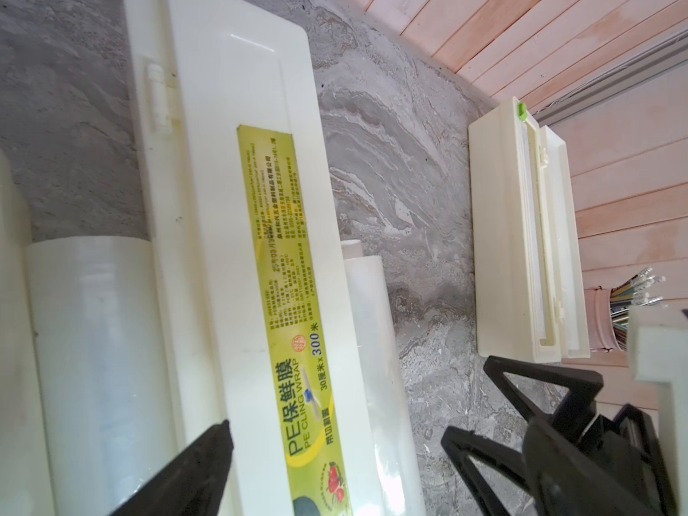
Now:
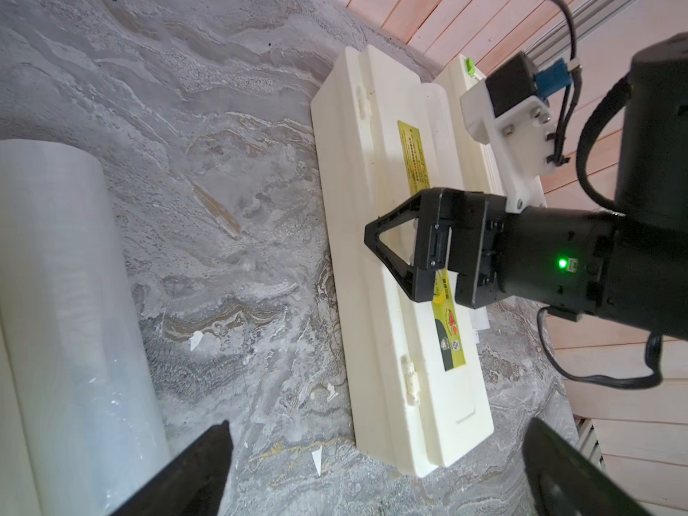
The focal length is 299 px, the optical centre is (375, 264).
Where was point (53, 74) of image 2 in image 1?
[107, 130]
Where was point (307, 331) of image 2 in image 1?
hidden
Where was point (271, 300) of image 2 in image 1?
hidden
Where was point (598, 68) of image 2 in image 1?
[653, 119]
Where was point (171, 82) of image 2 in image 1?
hidden
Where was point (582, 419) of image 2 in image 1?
hidden
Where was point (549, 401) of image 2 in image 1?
hidden
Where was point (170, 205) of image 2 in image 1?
hidden
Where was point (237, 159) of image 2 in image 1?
hidden
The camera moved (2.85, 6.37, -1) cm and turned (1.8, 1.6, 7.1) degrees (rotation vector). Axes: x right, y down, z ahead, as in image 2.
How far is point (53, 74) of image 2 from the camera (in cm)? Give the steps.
In image 1: (107, 130)
Lens distortion: small, but non-square pixels can throw off triangulation
Depth by eye ≈ 19.1 cm
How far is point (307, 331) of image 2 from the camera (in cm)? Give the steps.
In image 1: hidden, so can't triangulate
Depth by eye ≈ 26.0 cm
